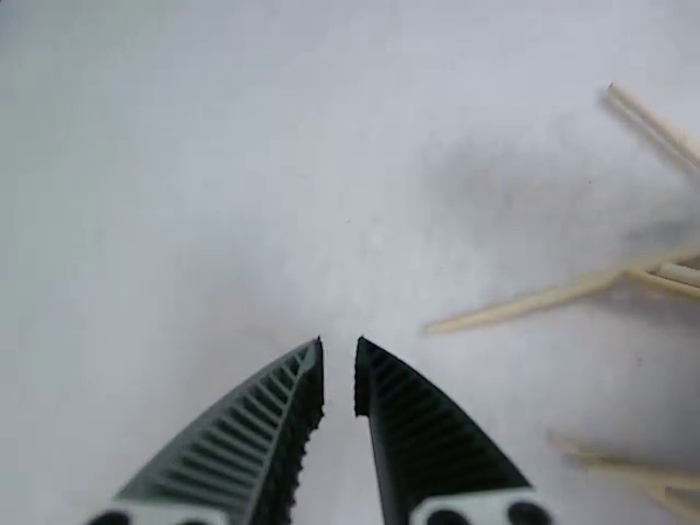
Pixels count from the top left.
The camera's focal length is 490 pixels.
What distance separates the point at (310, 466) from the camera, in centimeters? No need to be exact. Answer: It's roughly 19 centimeters from the lens.
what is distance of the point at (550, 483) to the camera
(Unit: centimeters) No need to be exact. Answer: I'd estimate 16 centimeters.
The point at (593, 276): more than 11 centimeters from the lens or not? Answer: yes
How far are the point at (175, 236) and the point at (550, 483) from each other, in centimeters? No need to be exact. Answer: ~20 centimeters
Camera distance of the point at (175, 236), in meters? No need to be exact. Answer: Estimated at 0.25 meters.
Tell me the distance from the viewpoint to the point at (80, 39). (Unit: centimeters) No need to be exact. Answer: Somewhere near 36 centimeters.
